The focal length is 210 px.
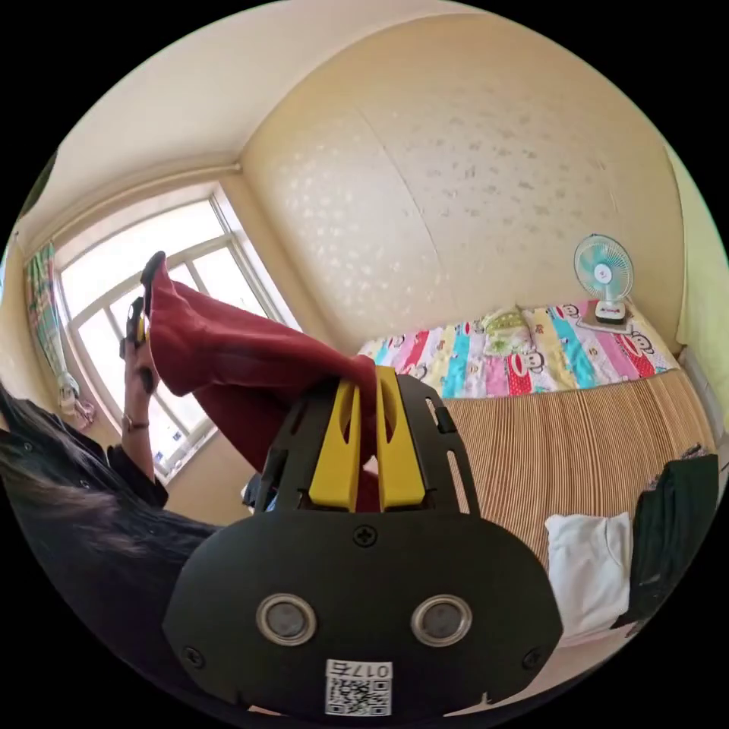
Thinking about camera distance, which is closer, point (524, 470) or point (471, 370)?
point (524, 470)

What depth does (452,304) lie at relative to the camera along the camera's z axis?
1.405 meters

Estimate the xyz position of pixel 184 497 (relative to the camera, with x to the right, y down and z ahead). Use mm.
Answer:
(-1342, 933, 1131)

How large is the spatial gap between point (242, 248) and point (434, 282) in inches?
71.10

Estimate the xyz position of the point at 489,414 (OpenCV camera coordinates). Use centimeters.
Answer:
(51.7, 15.9, 76.4)

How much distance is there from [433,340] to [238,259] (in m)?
1.942

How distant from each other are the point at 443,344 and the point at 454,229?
0.755 metres

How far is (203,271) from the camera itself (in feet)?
4.928

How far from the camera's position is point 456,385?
39.55 inches

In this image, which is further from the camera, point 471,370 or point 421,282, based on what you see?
point 421,282

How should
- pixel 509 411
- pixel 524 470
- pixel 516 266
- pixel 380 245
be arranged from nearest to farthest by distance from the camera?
pixel 524 470, pixel 509 411, pixel 516 266, pixel 380 245

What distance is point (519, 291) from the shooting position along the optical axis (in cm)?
109.7

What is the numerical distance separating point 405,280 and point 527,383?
3.621ft

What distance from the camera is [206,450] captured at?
1.337 metres

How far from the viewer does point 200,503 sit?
1.209 metres

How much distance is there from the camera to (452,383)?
1.030 m

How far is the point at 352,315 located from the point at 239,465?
1.638 meters

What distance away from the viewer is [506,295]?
1159 millimetres

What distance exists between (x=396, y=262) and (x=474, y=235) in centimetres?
58.7

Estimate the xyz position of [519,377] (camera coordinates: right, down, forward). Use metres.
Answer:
(0.705, 0.014, 0.804)

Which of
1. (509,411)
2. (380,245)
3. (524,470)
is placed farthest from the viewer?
(380,245)

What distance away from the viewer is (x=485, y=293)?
1.235 metres

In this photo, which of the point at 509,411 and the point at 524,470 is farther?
the point at 509,411
